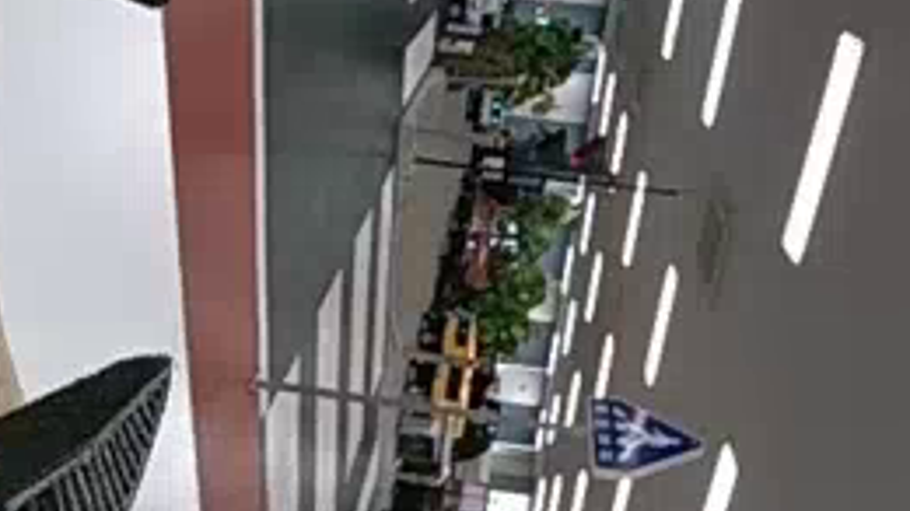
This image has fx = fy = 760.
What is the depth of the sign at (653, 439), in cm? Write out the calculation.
Physical size ≈ 47.4 cm
Endpoints: (589, 439), (698, 439)
Size in pixels = 698 − 589 = 109 px
Distance = focal length × physical size / size in pixels = 760 × 47.4 / 109 = 330.5 cm
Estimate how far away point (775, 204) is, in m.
4.684
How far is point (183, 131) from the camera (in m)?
2.593
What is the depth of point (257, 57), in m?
3.154
